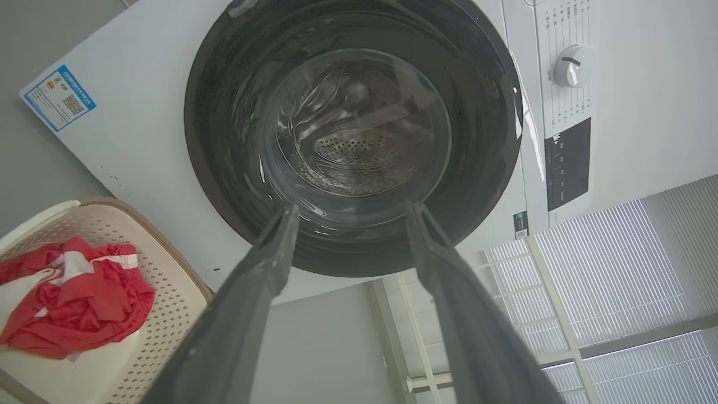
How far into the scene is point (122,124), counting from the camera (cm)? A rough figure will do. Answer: About 43 centimetres.
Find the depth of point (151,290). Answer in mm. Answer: Maybe 474 millimetres.
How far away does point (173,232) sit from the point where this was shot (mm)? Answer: 557 millimetres from the camera.
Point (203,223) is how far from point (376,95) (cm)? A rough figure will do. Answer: That's roughly 41 centimetres.
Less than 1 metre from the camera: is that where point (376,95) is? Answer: Yep
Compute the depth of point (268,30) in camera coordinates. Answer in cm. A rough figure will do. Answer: Roughly 34 centimetres.
